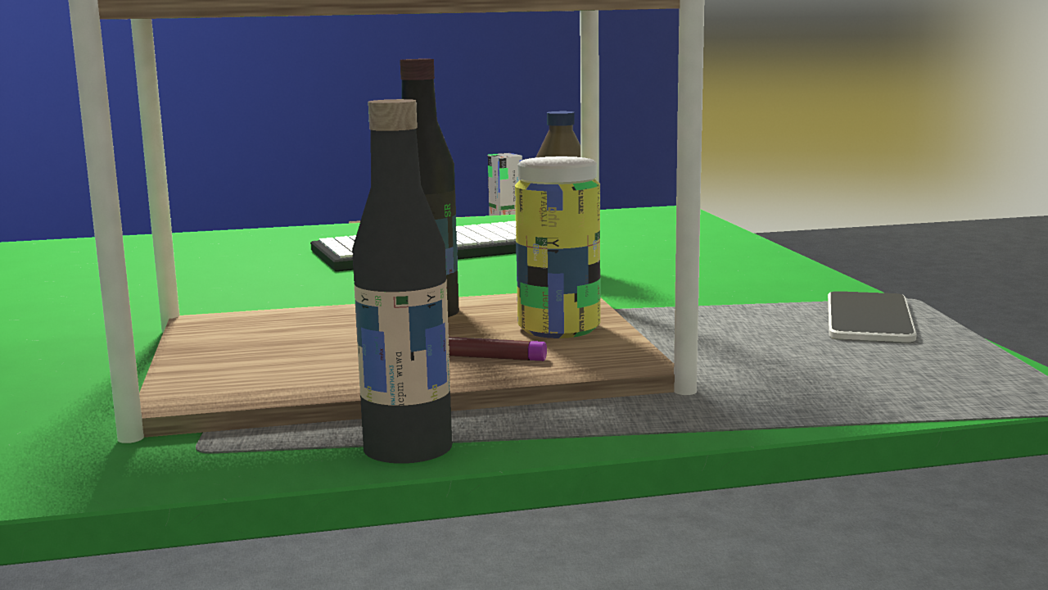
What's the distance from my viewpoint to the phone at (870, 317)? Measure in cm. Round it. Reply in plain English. It's 103 centimeters away.
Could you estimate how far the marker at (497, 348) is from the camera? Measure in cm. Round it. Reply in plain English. 90 centimeters, roughly.
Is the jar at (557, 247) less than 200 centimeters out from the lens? yep
